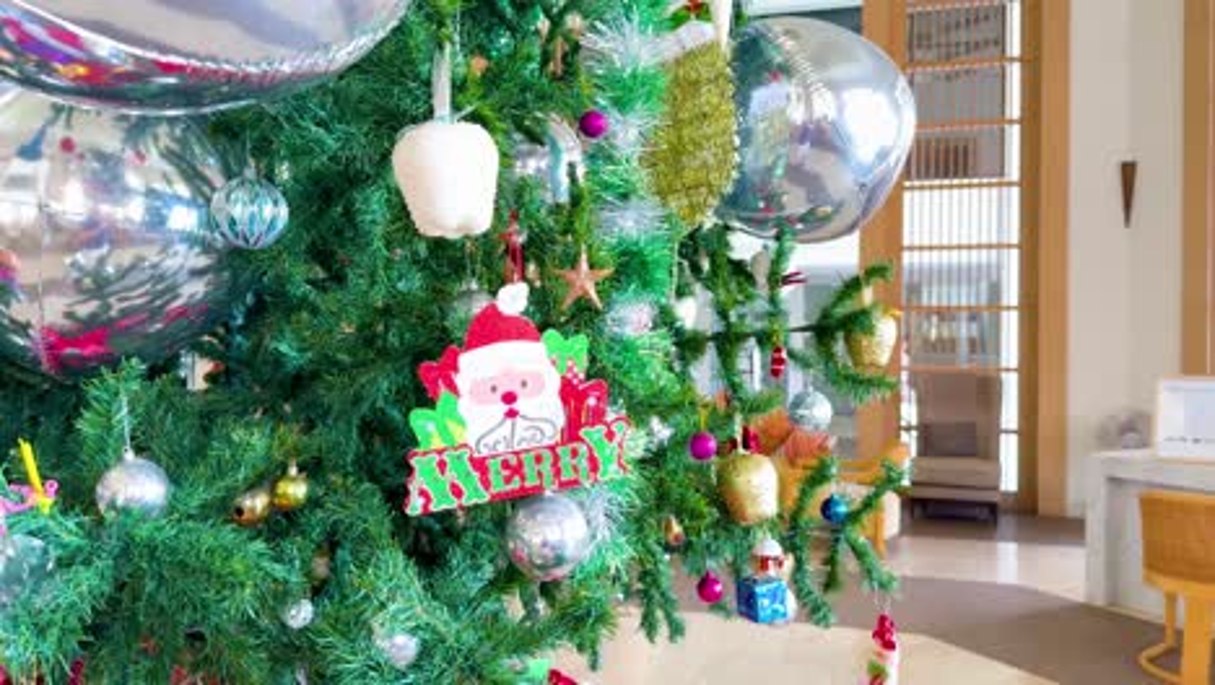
Query: When you look at this photo, can you tell me which of the two, the gold ball ornament near [748, 486] or the blue bauble near [250, 214], is positioned farther away from the camera that took it?
1. the blue bauble
2. the gold ball ornament
Result: 2
Query: I'd like the distance from the camera to the large silver mirrored ball ornament near [813, 131].
1. 2 feet
2. 6 feet
3. 4 feet
4. 3 feet
Result: 2
Query: camera to pixel [689, 123] distance pls
1. 14 feet
2. 9 feet
3. 6 feet
4. 22 feet
Result: 3
Query: How far into the scene is pixel [468, 252], counting from the camera?
1. 5 feet
2. 7 feet
Result: 1
Query: What's the distance from my viewpoint to pixel [162, 535]?
1. 8 feet
2. 4 feet
Result: 2
Query: Give the depth of pixel [6, 310] relative to the camera.
1. 4 feet
2. 17 feet
3. 34 feet
4. 9 feet
Result: 1
Query: need distance the blue bauble near [250, 214] to the gold ball ornament near [748, 486]
1. 1 foot
2. 2 feet
Result: 2
